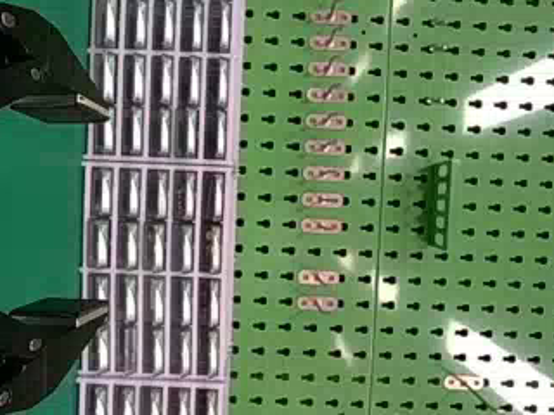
How much depth separates the spot at pixel (75, 217) from the spot at pixel (234, 396), in inches? 7.2 inches.
How far is the spot at pixel (71, 239) from me, looking through this camera, in inches? 21.0 inches.
Tell me how far into the scene the spot at pixel (127, 134) sits, measured from the camera. (in inches) 22.0 inches.
Which would the camera see as farther away: the spot at pixel (511, 291) or the spot at pixel (113, 338)? The spot at pixel (511, 291).
Based on this photo, what's the distance between the spot at pixel (32, 154) and the spot at pixel (234, 396), in inches? 22.0 inches.
Is the spot at pixel (32, 154) at less than 23 inches from the camera? Reply YES or NO. YES.
Could you work out the distance between the spot at pixel (127, 134) and the spot at pixel (71, 239), in inches? 6.9 inches.
